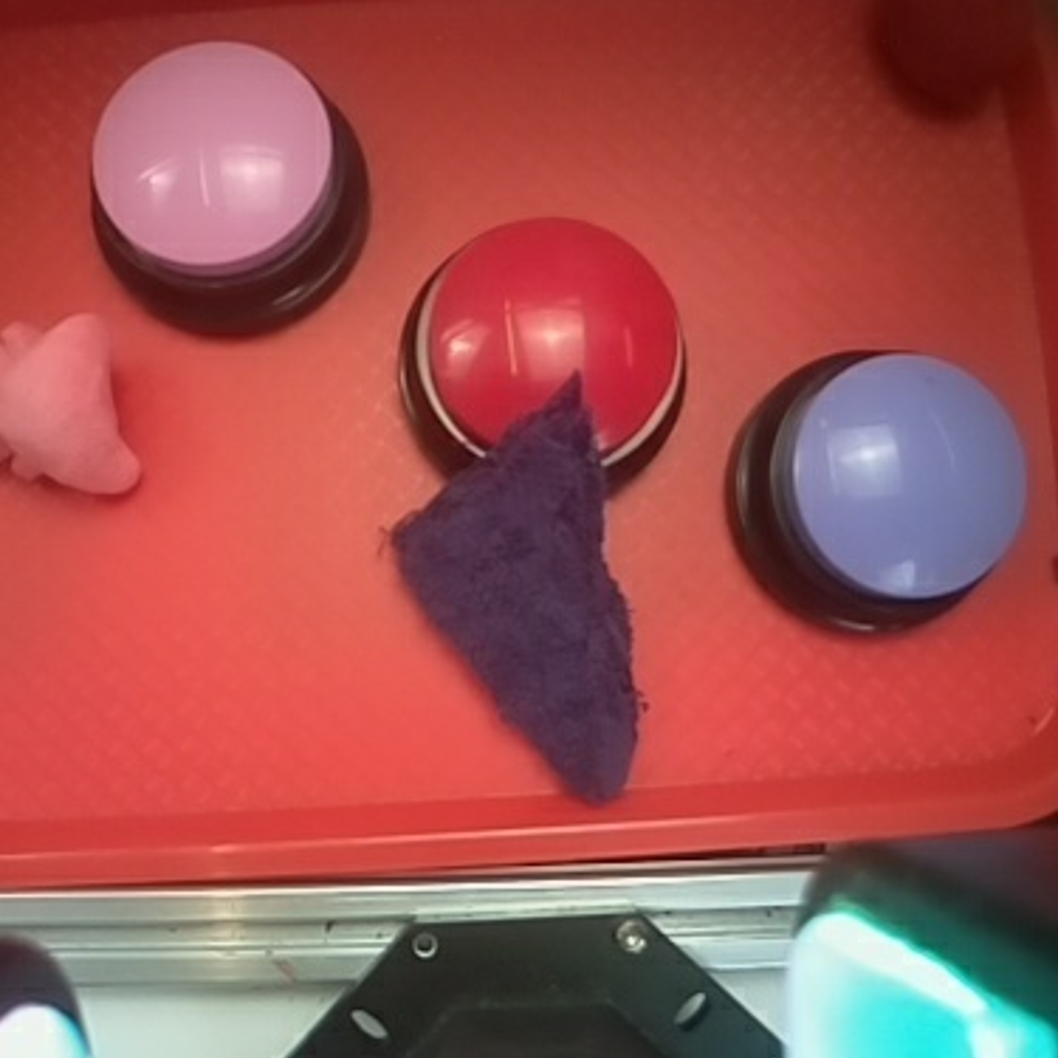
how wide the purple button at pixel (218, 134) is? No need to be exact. 0.07 m
